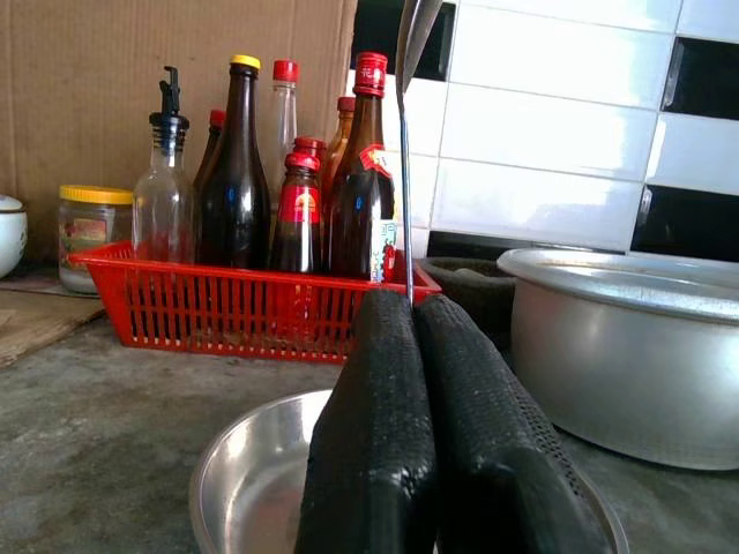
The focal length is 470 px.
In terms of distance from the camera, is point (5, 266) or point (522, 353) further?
point (5, 266)

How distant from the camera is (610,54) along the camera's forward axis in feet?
1.989

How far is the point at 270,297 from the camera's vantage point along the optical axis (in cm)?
39.6

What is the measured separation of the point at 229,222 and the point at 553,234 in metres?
0.448

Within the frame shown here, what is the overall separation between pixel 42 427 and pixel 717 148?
809mm

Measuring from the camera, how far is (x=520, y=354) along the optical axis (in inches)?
14.74

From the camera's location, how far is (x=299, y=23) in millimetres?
565

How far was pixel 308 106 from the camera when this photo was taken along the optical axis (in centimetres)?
58.3

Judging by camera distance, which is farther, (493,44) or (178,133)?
(493,44)

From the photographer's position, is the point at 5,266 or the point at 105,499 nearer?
the point at 105,499

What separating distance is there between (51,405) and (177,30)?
0.461m

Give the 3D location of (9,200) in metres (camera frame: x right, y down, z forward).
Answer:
(-0.424, -0.086, 0.548)

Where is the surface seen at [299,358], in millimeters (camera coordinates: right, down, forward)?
(-62, 78, 422)

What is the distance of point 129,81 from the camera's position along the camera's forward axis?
0.573 metres

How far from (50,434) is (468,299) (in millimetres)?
376

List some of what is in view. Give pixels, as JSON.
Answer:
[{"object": "ladle handle", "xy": [405, 172]}]

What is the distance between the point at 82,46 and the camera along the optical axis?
1.849 ft

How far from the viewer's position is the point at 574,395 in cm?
32.3
